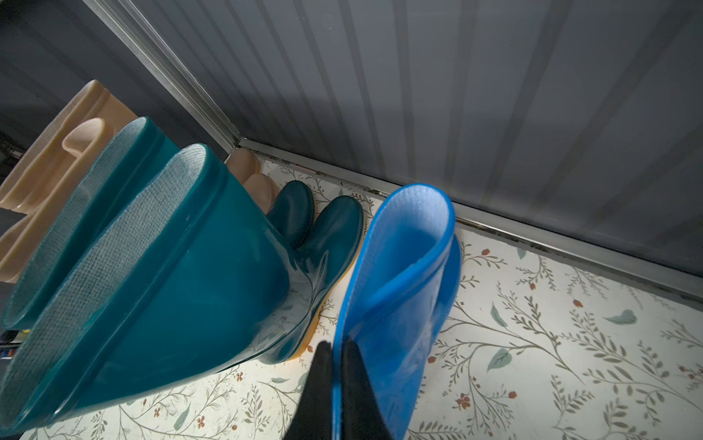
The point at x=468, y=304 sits 12.5 in from the camera.
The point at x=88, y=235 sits 7.1 in from the camera.
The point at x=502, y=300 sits 12.1 in from the camera.
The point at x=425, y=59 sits 9.3 in from the camera.
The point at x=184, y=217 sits 5.9 in from the camera.
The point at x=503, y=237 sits 13.6 in from the camera.
